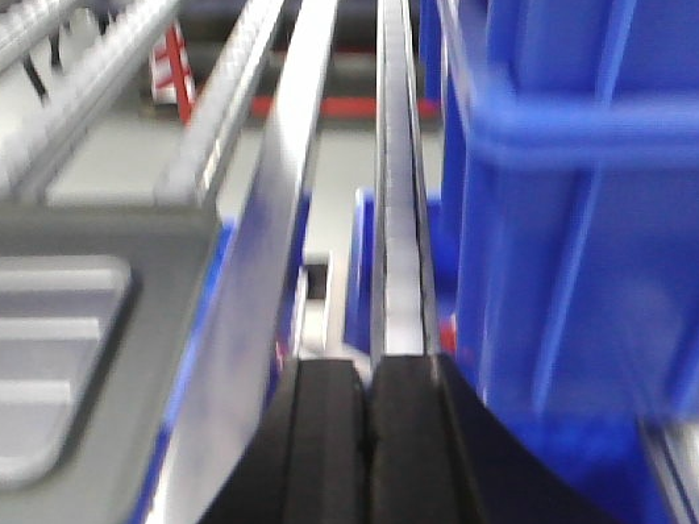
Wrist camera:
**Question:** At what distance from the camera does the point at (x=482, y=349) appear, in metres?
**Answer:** 0.322 m

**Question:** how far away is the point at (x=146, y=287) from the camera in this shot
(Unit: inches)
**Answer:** 15.3 in

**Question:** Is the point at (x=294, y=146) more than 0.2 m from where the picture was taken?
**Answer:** yes

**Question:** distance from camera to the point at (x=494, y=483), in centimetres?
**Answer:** 7.6 cm

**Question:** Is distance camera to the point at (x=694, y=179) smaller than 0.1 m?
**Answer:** no

